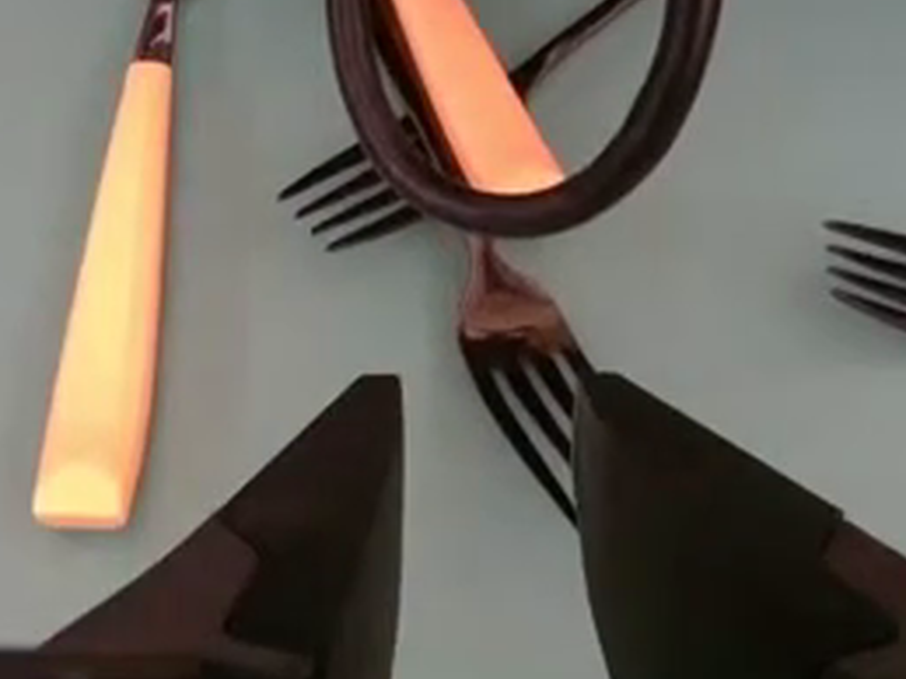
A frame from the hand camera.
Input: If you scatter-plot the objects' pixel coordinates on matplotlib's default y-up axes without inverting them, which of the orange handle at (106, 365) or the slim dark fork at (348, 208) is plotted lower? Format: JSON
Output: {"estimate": "the slim dark fork"}
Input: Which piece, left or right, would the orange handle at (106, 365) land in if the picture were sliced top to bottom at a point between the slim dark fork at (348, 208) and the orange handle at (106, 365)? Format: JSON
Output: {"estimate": "left"}
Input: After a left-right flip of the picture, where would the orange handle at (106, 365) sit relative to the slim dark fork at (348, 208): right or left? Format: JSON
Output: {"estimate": "right"}
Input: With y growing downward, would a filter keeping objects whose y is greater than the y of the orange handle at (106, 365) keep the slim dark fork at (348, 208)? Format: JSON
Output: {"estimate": "no"}
